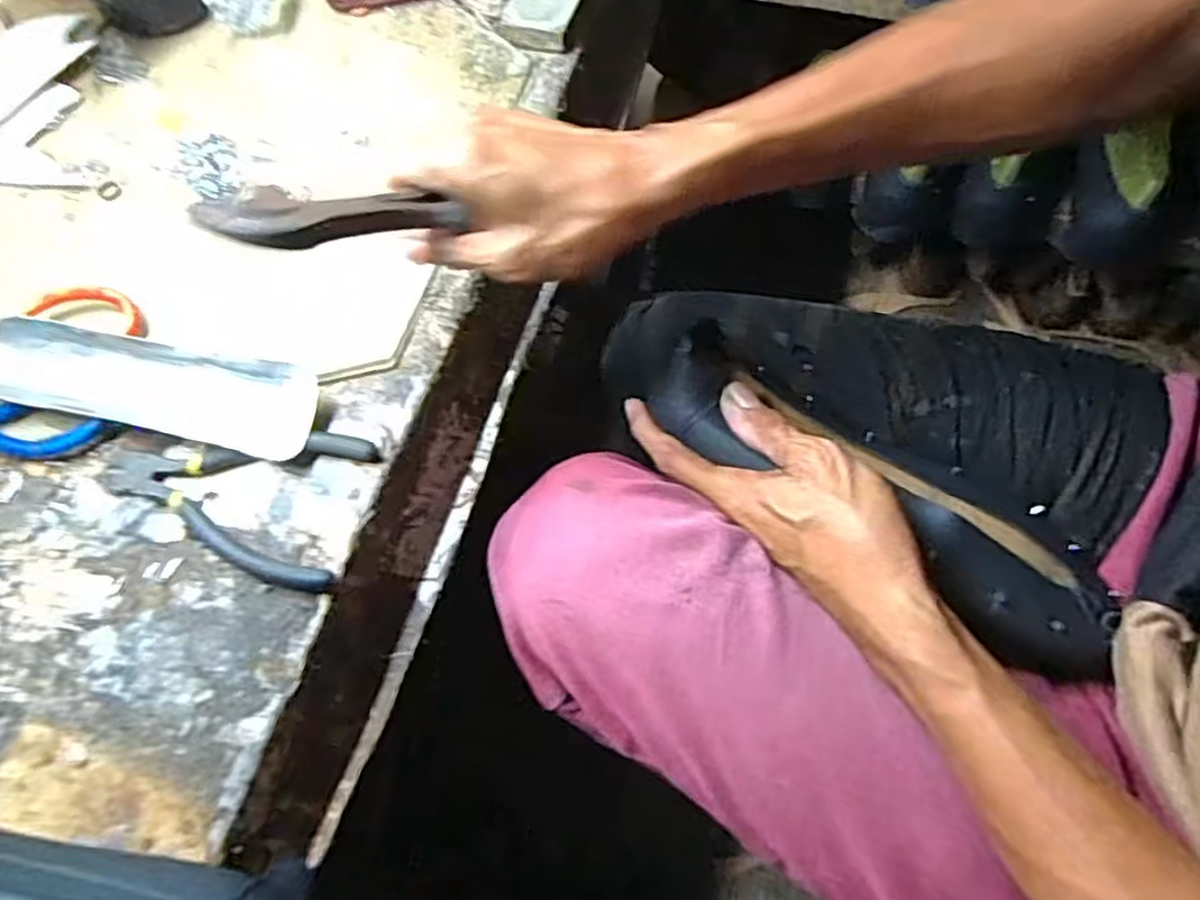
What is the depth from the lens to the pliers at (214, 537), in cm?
39.0
